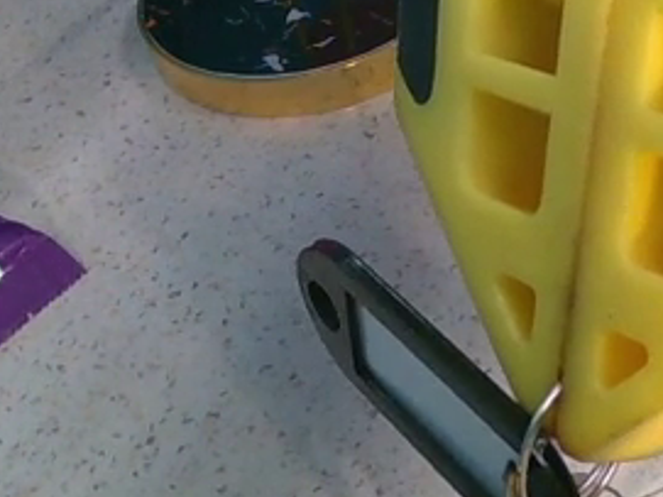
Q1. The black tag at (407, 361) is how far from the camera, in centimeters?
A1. 10.8

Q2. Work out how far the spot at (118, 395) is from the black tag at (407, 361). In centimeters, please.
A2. 23.8

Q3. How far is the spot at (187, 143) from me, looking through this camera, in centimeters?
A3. 40.8

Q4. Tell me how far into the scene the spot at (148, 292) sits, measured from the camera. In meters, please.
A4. 0.357

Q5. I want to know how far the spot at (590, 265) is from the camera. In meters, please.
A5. 0.079

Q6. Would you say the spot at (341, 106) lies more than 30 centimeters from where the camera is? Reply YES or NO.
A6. YES.

